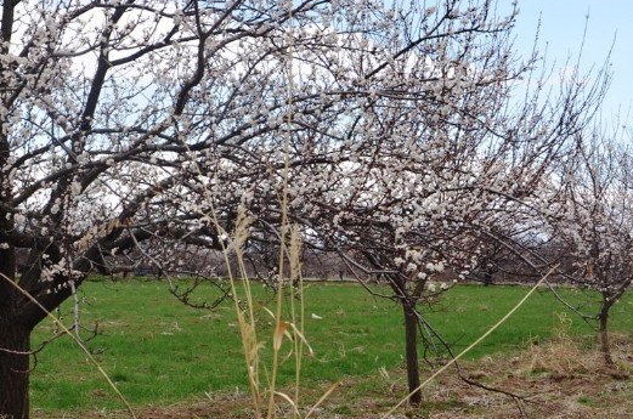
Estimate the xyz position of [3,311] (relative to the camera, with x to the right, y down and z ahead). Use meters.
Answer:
(-2.38, 0.78, 6.55)

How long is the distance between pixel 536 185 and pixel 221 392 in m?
5.48

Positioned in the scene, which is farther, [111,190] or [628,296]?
[628,296]

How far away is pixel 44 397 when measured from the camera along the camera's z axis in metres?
10.4

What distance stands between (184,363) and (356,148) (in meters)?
8.29

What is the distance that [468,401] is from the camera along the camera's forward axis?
1037 centimetres

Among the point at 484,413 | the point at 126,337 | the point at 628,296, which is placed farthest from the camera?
the point at 628,296

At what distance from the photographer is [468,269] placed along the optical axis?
285 inches

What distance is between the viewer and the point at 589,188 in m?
15.4

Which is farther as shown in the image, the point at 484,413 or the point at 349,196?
the point at 484,413

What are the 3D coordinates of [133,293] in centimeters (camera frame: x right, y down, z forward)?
(-513, 234, 2422)

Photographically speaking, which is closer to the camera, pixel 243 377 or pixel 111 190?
pixel 111 190

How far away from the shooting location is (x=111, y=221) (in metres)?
5.32

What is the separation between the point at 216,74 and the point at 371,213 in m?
1.42

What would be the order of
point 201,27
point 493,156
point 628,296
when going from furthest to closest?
1. point 628,296
2. point 493,156
3. point 201,27

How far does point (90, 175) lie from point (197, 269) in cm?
121

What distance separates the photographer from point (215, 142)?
18.3 ft

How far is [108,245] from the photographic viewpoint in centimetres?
596

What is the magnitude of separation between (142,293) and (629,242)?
14745 mm

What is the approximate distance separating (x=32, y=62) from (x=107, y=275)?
56.7 inches

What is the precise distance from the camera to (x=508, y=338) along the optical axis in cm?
1737

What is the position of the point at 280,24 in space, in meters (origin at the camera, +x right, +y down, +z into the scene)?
(-0.24, -1.22, 5.76)

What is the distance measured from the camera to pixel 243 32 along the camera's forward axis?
222 inches
